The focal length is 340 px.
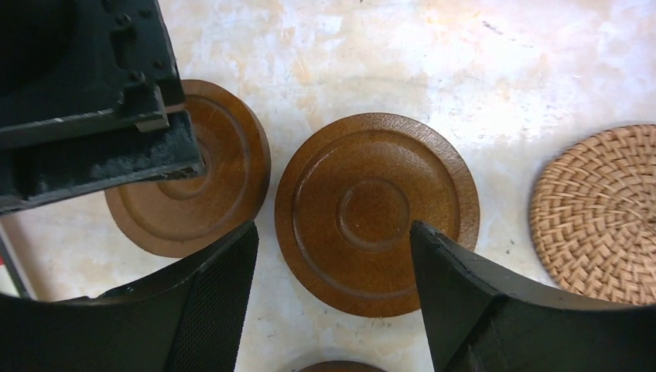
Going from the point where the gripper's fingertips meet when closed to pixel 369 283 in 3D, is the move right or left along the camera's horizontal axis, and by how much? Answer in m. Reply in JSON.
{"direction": "right", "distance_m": 0.019}

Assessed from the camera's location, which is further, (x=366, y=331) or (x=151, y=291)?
(x=366, y=331)

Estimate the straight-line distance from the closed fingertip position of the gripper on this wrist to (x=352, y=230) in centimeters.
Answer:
3.7

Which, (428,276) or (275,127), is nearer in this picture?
(428,276)

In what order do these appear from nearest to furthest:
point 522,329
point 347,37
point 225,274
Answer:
point 522,329 < point 225,274 < point 347,37

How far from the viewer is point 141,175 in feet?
0.372

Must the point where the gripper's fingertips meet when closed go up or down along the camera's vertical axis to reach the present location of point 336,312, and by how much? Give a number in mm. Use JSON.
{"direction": "down", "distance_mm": 53}

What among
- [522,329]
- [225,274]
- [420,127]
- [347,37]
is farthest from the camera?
[347,37]

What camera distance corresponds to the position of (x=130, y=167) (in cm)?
11.2

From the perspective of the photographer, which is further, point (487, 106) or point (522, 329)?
point (487, 106)

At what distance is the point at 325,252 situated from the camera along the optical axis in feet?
0.608

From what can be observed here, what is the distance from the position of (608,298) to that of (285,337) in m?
0.169

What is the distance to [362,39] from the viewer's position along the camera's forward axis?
20.1 centimetres

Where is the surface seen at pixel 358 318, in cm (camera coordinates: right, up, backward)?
(1.4, -7.4, -18.7)

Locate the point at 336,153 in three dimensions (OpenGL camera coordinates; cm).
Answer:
(0.1, 1.8, -18.8)

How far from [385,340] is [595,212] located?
0.126m

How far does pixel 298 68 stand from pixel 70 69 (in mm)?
130

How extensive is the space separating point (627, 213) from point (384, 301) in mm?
128

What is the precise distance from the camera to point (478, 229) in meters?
0.171

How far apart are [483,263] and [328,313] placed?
0.383ft

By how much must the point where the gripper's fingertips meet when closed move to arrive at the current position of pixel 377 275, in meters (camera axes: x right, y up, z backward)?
(0.023, -0.029, -0.030)

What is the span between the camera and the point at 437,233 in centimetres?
12.6

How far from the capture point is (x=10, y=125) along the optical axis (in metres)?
0.086

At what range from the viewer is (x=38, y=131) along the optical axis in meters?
0.090

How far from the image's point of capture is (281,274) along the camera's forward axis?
197mm

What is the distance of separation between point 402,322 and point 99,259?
0.650 feet

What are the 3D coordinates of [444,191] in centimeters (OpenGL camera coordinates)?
(5.8, -0.3, -17.6)
